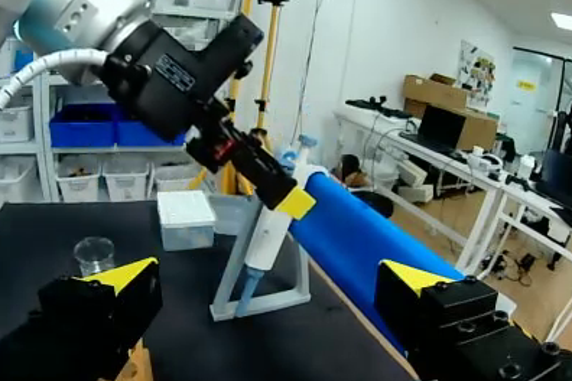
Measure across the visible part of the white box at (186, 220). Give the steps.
Actual span ≈ 10.4 cm
Opposite edges: (161, 221), (216, 219)
Span in the image = √((216 - 161)² + (221 - 219)²) = 55 px
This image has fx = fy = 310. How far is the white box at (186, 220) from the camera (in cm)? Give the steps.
Distance = focal length · actual span / span in the image = 310 · 10.4 / 55 = 58.6 cm
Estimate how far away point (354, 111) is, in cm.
230.9
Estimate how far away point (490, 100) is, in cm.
404.7
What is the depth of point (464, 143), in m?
2.63
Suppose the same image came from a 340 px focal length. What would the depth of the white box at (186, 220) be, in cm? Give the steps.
Distance = focal length · actual span / span in the image = 340 · 10.4 / 55 = 64.3 cm
